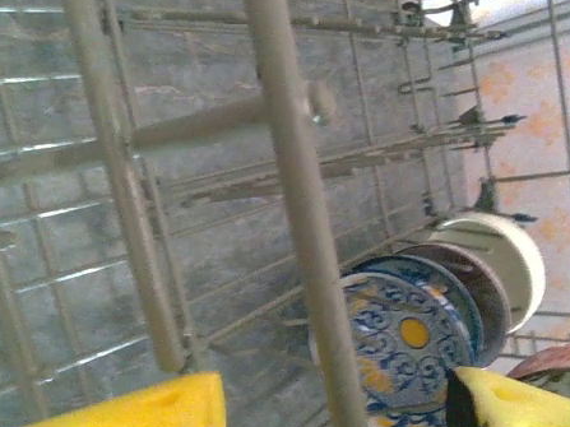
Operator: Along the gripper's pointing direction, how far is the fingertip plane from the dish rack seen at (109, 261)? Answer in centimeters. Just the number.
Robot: 16.6
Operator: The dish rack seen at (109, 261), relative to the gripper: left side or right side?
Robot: left
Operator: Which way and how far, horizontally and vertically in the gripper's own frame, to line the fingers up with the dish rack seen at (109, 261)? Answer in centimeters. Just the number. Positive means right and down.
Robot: (-12.7, 7.5)
